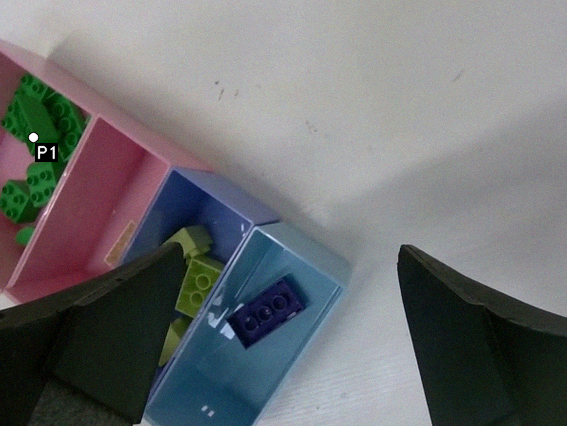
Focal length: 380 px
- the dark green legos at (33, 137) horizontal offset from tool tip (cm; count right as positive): -24.1
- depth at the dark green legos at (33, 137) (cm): 33.6
